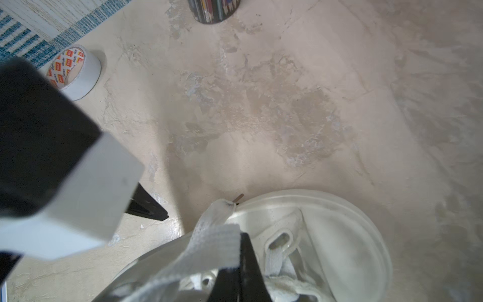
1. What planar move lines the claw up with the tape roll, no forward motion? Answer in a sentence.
For the TCP to aim directly at the tape roll, the required in-plane correction is 12.4 inches left and 2.9 inches up.
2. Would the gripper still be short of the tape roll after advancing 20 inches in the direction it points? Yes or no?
no
